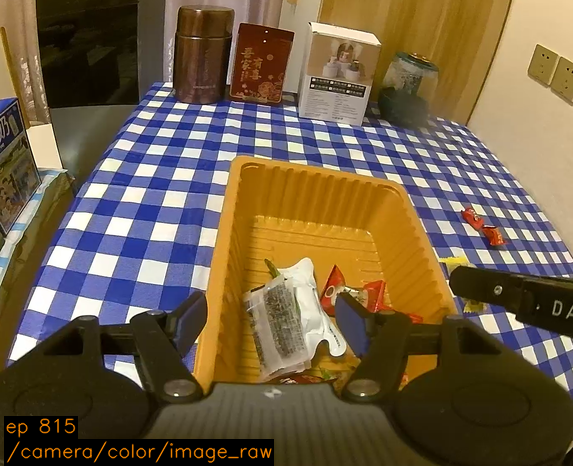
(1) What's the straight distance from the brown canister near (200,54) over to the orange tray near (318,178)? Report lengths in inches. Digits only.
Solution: 14.3
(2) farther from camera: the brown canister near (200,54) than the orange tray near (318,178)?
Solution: Yes.
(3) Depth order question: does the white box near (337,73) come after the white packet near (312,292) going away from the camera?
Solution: Yes.
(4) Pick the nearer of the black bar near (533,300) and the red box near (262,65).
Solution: black bar
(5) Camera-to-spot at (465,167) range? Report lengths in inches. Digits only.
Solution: 23.2
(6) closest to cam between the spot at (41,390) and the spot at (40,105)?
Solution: spot at (41,390)
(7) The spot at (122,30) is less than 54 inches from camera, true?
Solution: Yes.
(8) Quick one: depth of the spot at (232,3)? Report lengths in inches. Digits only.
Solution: 45.3
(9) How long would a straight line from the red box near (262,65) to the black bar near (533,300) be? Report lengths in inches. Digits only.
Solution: 23.2
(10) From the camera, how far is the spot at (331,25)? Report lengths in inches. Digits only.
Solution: 20.6
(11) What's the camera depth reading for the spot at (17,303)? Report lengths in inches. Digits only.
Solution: 21.5
